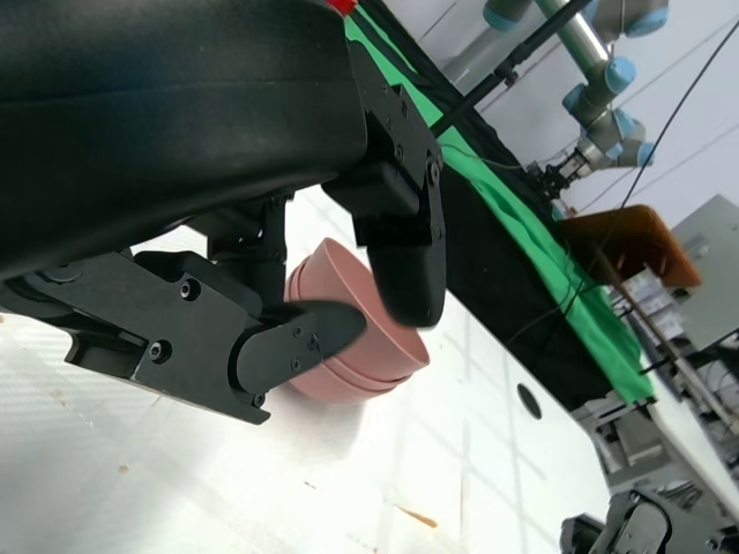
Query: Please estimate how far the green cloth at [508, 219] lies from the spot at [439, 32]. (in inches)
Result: 80.4
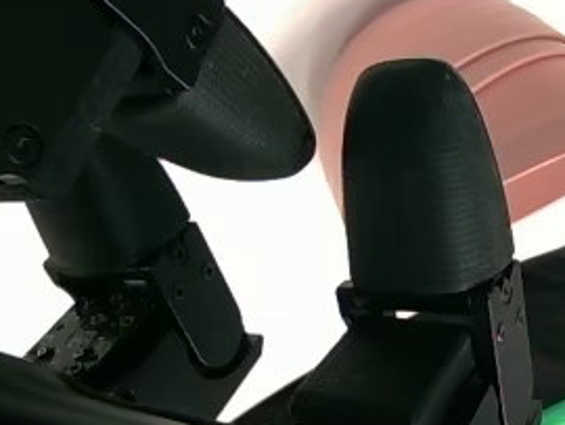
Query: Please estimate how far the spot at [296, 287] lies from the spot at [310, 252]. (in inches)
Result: 1.3
